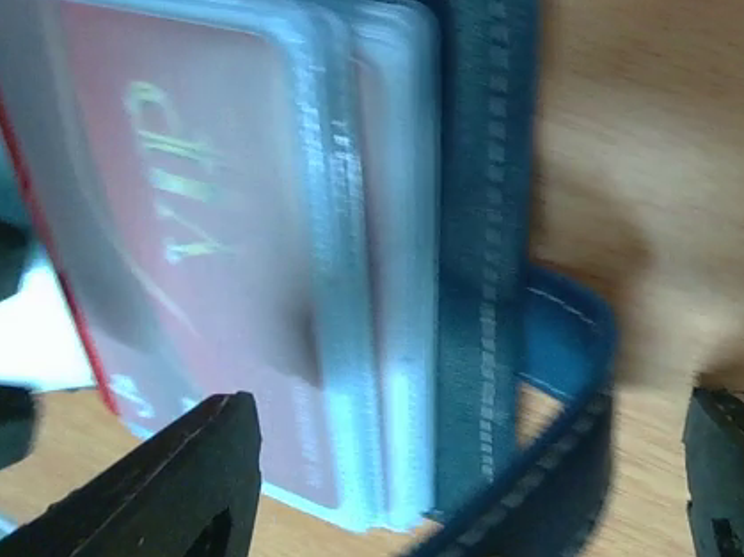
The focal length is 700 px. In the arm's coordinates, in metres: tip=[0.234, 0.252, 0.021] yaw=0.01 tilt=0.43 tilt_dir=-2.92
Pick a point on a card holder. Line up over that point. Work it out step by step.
Card holder: at (517, 508)
Where the gripper would land: (491, 395)
Gap right in the picture ≈ 0.012 m
Gap up in the picture ≈ 0.013 m (measured in the arm's xy plane; from this camera angle, the point appears below the landing spot)
Picture right, in the arm's axes = (cos(yaw), sin(yaw)) = (cos(0.01), sin(0.01)) = (1.000, 0.010)
Picture up, in the arm's axes = (-sin(yaw), cos(yaw)) = (-0.010, 1.000)
Move = gap right · picture right + gap up · picture up = 0.012 · (1.000, 0.010) + 0.013 · (-0.010, 1.000) = (0.012, 0.013) m
Goal = tip + move = (0.234, 0.252) + (0.012, 0.013) = (0.246, 0.265) m
Distance to move = √(0.012² + 0.013²) = 0.018 m
Lined up to begin with (within 0.02 m)? 0.018 < 0.02, so yes
